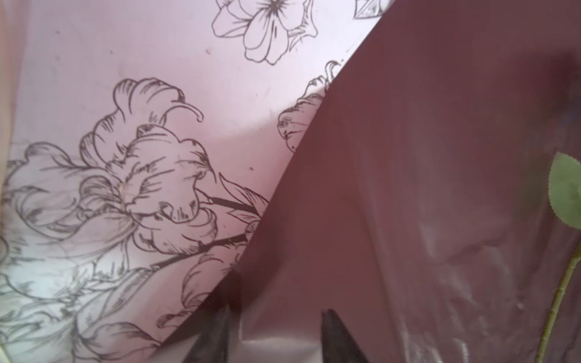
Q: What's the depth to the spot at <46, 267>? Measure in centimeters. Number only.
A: 9.8
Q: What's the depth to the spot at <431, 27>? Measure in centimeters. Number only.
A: 16.2
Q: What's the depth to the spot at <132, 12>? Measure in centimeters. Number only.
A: 10.2
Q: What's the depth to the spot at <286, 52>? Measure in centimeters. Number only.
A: 12.9
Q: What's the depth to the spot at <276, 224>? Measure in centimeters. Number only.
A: 13.6
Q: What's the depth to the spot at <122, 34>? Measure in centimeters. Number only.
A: 10.2
